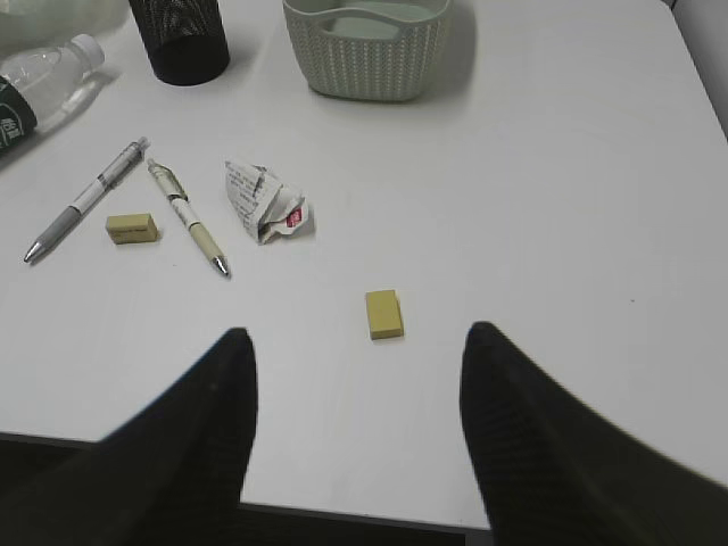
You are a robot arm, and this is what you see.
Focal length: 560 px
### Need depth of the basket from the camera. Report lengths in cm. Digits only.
47.8

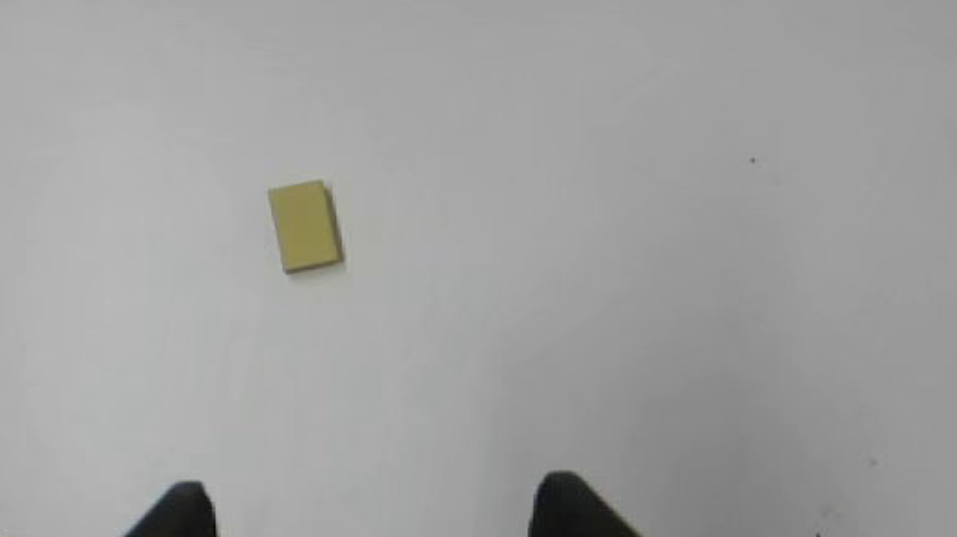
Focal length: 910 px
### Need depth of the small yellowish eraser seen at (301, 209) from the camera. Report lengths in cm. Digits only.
33.7

